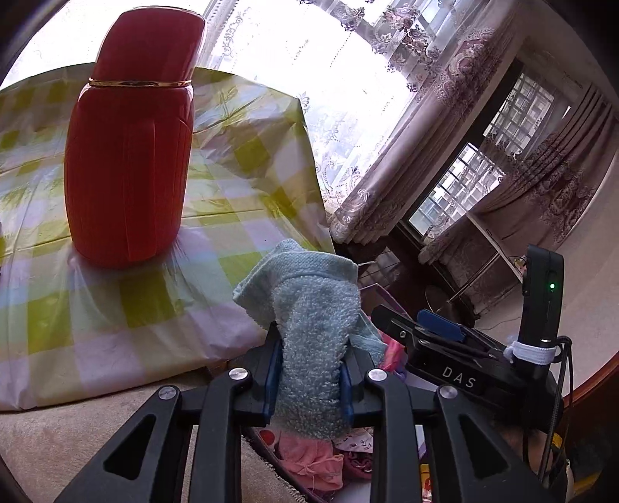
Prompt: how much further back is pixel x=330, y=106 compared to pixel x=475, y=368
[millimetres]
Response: 712 mm

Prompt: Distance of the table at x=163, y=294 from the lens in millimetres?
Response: 193 mm

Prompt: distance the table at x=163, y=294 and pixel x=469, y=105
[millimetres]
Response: 1500 mm

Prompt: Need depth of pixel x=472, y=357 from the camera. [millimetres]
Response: 108 mm

